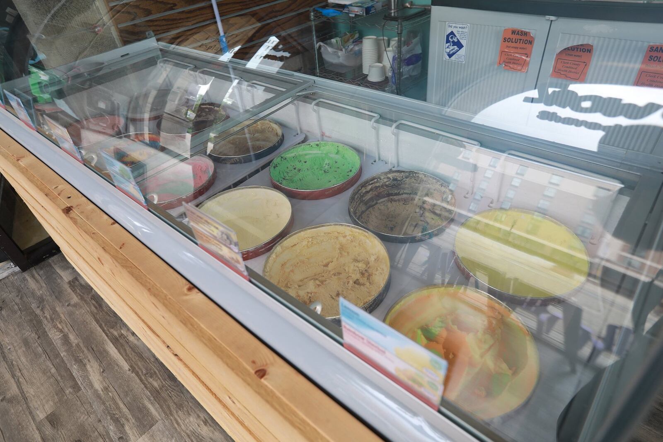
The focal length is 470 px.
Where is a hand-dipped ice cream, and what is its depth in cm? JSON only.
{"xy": [472, 346], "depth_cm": 68.8}
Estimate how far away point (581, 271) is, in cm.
72.9
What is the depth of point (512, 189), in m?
0.89
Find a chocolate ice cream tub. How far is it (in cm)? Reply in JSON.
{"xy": [331, 267], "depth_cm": 93.7}
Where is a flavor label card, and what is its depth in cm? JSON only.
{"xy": [393, 354], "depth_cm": 57.0}
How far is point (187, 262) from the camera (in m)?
0.84
